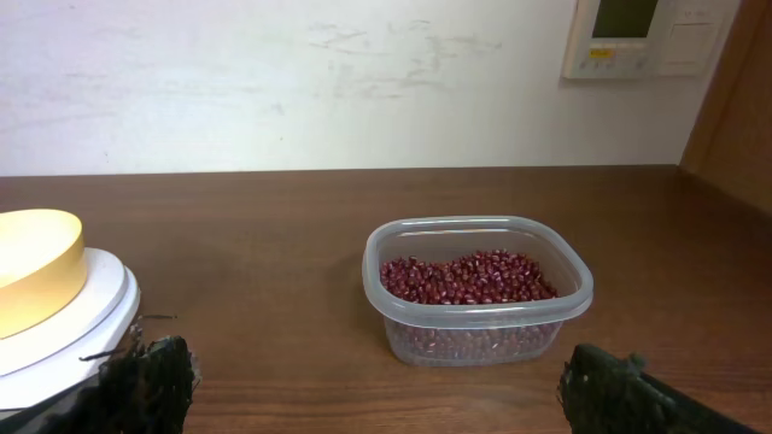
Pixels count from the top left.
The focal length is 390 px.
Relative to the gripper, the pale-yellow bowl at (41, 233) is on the left.
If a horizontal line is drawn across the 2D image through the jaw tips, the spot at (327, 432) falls below it.
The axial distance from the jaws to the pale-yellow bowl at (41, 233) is 8.6 inches.
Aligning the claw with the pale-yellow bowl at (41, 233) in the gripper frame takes 11.4 inches to the left and 3.1 inches down.
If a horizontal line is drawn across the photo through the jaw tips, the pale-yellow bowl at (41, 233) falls above it.
